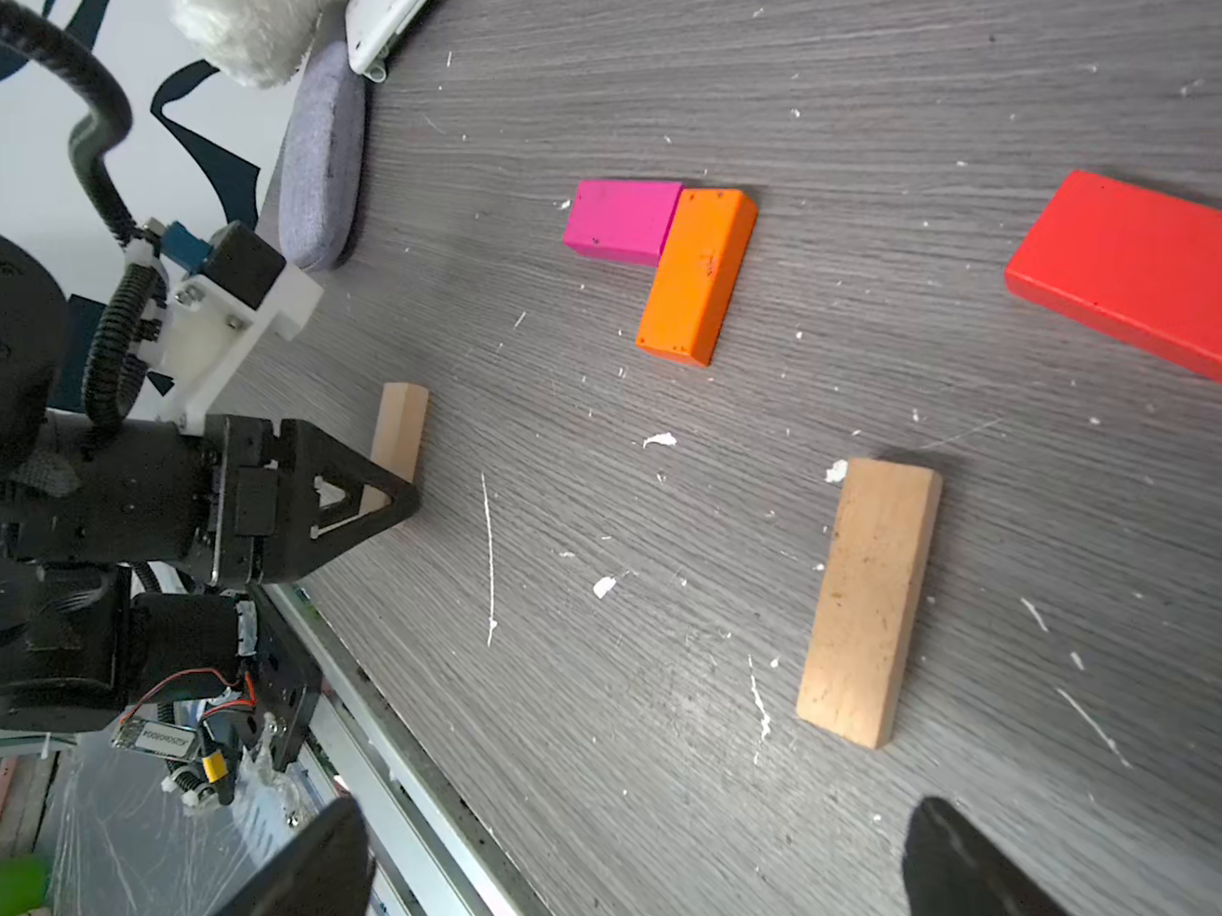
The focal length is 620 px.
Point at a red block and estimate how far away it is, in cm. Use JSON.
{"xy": [1198, 284], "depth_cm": 14.6}
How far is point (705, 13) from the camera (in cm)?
27.5
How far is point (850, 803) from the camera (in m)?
0.186
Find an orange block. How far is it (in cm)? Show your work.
Location: (714, 214)
Endpoints: (660, 261), (734, 284)
Span in pixels = √((734 − 660)² + (284 − 261)²) = 77 px
True span ≈ 3.1 cm
Distance from the camera = focal length × true span ÷ span in pixels = 620 × 3.1 ÷ 77 = 25.0 cm
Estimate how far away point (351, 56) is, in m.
0.437
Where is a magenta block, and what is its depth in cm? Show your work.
Location: (621, 214)
Endpoints: (616, 260), (627, 181)
Span in pixels = √((627 − 616)² + (260 − 181)²) = 80 px
True span ≈ 3.2 cm
Distance from the camera = focal length × true span ÷ span in pixels = 620 × 3.2 ÷ 80 = 24.8 cm
